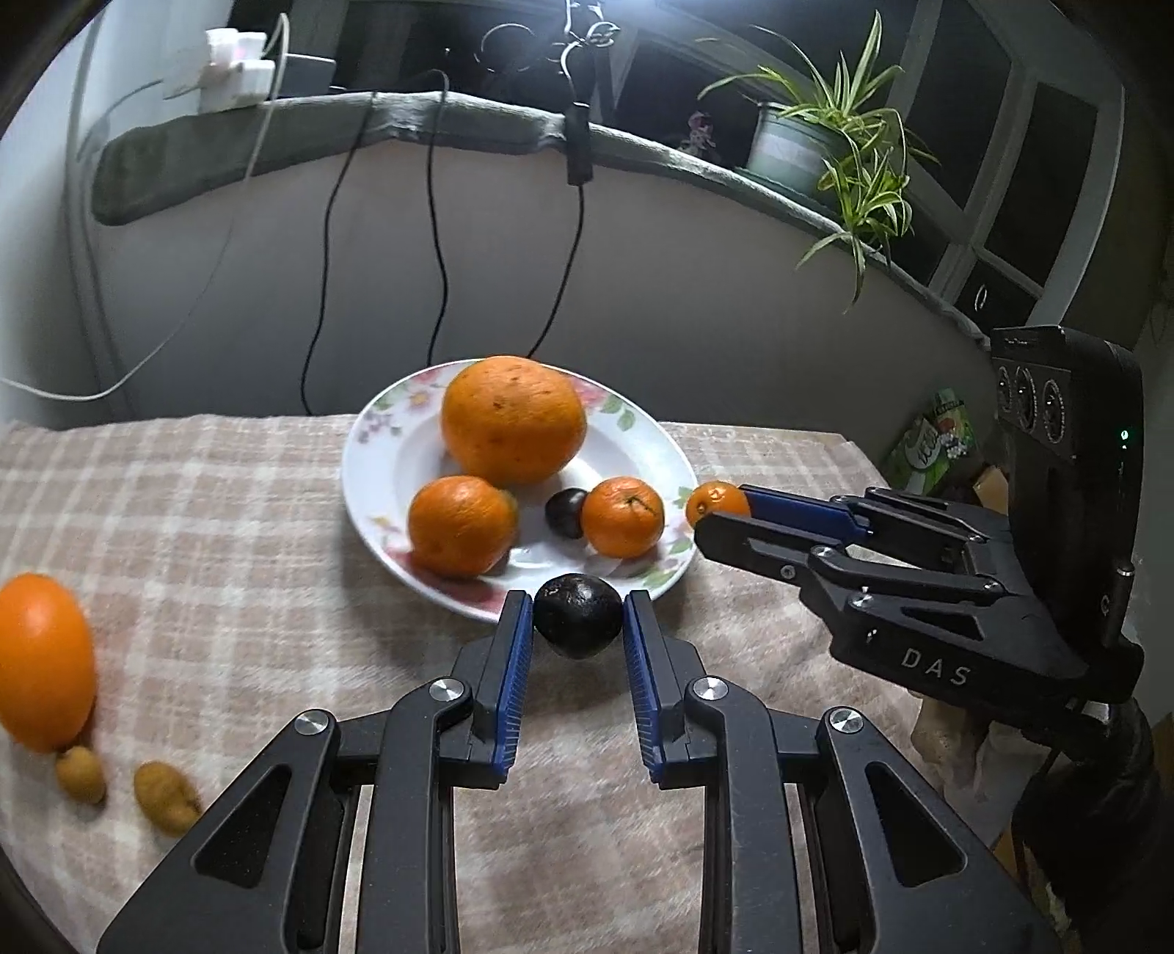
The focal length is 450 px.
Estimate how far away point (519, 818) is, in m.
0.129
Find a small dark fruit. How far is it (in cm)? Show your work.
Pixel: (577, 610)
Endpoints: (546, 582), (608, 643)
Span in the image = √((608 − 546)² + (643 − 582)²) = 87 px
Actual span ≈ 2.3 cm
Distance from the camera = focal length × actual span / span in the image = 450 × 2.3 / 87 = 11.9 cm
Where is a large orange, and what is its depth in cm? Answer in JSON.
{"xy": [462, 525], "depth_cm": 15.1}
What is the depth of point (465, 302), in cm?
35.3
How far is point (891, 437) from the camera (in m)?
0.663
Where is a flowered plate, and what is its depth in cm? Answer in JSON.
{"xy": [393, 452], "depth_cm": 21.0}
